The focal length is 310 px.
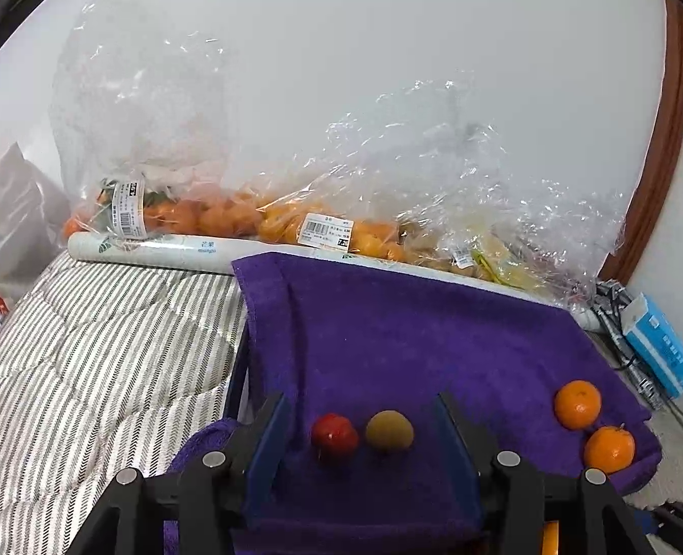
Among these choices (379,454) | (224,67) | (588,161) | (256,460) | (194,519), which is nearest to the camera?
(194,519)

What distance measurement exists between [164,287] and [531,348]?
0.360 m

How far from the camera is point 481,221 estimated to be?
1.165 feet

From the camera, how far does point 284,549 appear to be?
0.082m

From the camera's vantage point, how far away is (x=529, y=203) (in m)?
0.351

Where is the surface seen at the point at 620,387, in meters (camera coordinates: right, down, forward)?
(0.267, 0.094, 0.194)

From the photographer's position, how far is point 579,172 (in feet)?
1.378

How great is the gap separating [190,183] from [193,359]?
0.703 ft

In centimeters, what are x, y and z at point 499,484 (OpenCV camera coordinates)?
(4.0, 5.1, 5.8)

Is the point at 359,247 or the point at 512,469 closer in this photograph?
the point at 512,469

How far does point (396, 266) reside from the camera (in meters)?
0.287

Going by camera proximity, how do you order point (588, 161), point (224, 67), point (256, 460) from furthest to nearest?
point (588, 161) → point (224, 67) → point (256, 460)

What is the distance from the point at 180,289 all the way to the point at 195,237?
51mm

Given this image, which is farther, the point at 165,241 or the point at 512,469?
the point at 165,241

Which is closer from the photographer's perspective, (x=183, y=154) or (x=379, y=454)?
(x=379, y=454)

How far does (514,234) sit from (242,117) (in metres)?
0.371

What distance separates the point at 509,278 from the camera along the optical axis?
0.323 meters

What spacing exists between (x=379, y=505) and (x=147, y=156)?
0.323 metres

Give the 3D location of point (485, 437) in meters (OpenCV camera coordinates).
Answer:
(0.043, 0.047, 0.077)

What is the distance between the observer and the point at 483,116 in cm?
37.0

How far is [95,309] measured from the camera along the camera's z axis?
0.673ft

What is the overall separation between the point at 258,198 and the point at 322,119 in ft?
0.406

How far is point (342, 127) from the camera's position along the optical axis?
1.060ft
